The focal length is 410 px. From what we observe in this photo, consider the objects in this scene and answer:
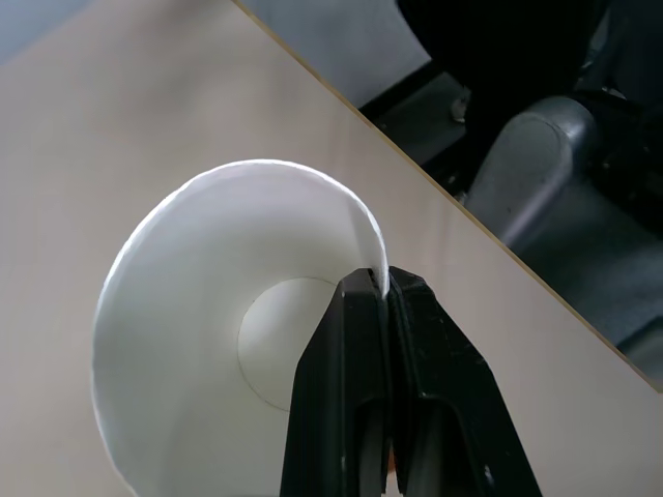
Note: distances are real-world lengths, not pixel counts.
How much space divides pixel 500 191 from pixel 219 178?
391mm

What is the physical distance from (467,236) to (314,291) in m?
0.150

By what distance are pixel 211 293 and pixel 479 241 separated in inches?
7.35

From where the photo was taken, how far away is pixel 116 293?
9.1 centimetres

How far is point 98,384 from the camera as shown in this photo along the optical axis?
83 millimetres

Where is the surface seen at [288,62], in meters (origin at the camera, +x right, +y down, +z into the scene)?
(-0.038, -0.167, 0.360)

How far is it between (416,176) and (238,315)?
186 mm

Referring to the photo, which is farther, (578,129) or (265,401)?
(578,129)

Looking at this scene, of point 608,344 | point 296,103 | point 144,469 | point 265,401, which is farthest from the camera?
point 296,103

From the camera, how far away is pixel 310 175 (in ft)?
0.280

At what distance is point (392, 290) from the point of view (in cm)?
7.8

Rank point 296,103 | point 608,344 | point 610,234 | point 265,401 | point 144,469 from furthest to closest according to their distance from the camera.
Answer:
1. point 610,234
2. point 296,103
3. point 608,344
4. point 265,401
5. point 144,469

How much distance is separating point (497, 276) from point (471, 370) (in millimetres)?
204

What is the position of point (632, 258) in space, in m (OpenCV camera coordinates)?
(0.629, 0.017, 0.843)

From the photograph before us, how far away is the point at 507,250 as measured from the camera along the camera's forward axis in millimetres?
255

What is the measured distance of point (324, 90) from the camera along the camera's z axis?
13.29 inches

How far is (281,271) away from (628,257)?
95.4 cm

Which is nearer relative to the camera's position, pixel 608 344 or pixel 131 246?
pixel 131 246

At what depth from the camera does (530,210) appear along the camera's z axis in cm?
41.8

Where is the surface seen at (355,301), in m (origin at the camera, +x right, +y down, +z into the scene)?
(0.004, 0.009, 0.074)

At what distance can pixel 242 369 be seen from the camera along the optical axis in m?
0.143

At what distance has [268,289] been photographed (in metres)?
0.151
